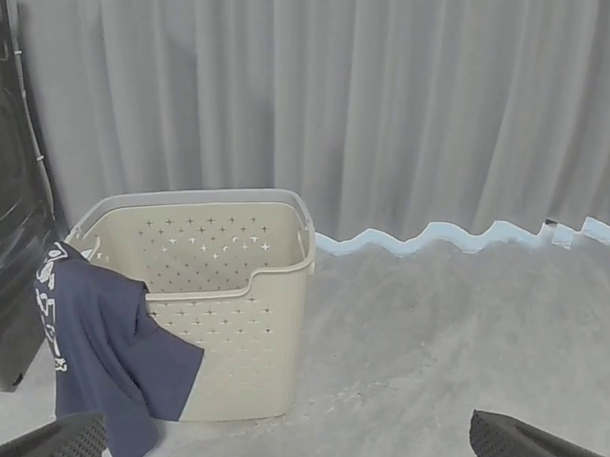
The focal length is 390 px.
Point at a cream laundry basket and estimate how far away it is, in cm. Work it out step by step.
Pixel: (224, 262)
Opposite edges: (190, 192), (197, 420)
Size in pixels = √((197 − 190)² + (420 − 192)²) = 228 px
True size ≈ 41.5 cm
Distance from the camera = focal length × true size ÷ size in pixels = 390 × 41.5 ÷ 228 = 71.0 cm
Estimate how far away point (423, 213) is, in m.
1.137
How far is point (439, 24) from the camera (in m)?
0.856
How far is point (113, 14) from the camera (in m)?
0.825
